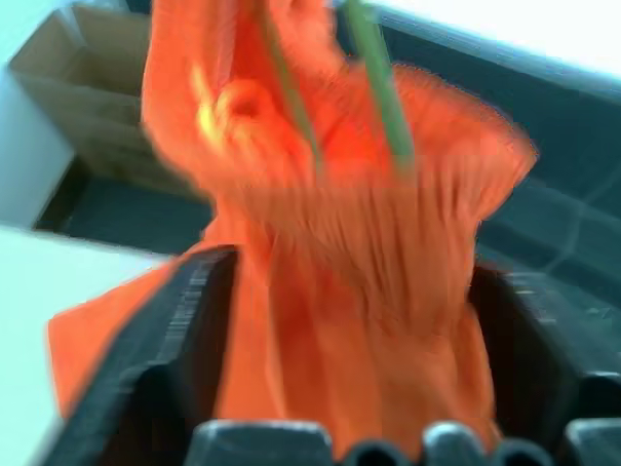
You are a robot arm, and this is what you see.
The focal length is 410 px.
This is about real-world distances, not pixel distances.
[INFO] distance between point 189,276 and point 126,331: 0.016 m
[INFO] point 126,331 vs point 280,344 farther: Point 280,344
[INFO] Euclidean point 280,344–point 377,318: 0.035 m
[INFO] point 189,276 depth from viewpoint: 0.078 m
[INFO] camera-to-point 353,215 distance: 0.069 m
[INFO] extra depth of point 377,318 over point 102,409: 0.022 m
